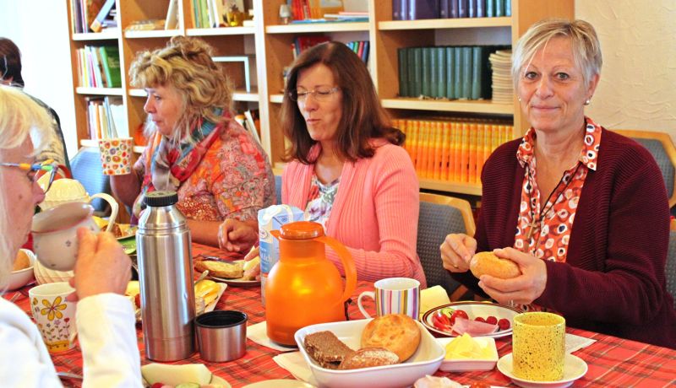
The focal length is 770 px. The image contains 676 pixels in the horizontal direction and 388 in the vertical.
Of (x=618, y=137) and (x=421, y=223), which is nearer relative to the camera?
(x=618, y=137)

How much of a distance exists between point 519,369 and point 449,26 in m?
2.09

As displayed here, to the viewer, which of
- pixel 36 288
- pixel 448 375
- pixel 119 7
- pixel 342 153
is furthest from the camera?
pixel 119 7

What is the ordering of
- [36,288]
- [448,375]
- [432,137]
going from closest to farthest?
[448,375]
[36,288]
[432,137]

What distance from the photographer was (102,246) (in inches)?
47.2

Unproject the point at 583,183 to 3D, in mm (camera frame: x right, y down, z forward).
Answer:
(581, -25, 1823)

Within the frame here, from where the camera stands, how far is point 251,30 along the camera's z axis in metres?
3.86

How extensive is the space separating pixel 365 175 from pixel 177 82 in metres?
0.90

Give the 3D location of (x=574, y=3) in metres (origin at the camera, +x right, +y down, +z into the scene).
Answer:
(0.96, -0.77, 3.12)

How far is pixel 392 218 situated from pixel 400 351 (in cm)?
84

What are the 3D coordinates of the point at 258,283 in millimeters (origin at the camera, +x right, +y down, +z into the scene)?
(-189, 215, 1841)

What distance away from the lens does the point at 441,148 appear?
334 cm

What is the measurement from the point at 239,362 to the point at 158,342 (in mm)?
153

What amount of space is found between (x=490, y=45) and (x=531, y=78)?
1.30 m

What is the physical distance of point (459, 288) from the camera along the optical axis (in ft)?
7.45

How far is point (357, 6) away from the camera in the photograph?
3789 mm

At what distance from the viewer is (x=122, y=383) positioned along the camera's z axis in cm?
106

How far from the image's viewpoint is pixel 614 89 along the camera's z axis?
3080 millimetres

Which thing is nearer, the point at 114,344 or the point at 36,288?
the point at 114,344

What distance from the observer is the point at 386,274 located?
201cm

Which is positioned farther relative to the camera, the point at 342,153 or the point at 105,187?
the point at 105,187

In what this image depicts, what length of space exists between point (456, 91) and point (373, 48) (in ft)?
1.35

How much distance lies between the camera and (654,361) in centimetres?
132
